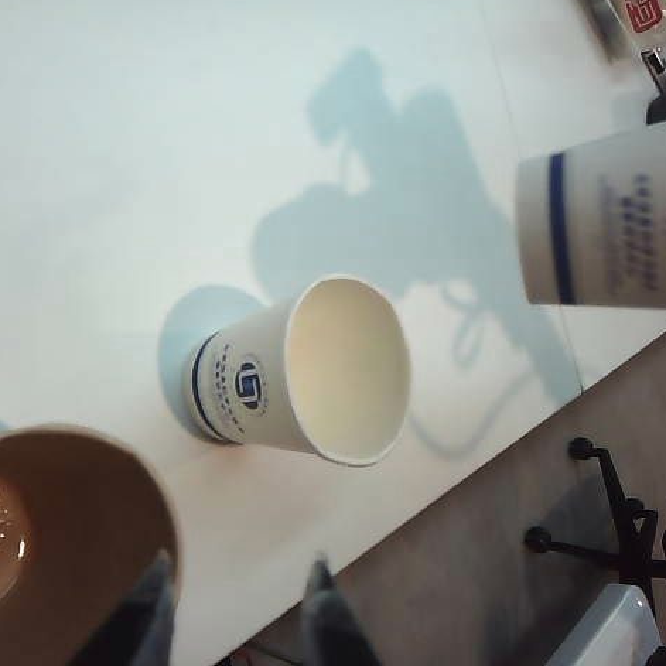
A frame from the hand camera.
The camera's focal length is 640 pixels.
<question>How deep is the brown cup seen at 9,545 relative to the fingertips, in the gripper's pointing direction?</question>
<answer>10.2 cm.</answer>
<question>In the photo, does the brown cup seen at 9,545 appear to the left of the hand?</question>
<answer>Yes.</answer>
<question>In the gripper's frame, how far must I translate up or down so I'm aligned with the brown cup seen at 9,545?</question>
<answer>Down by 10.4 cm.</answer>
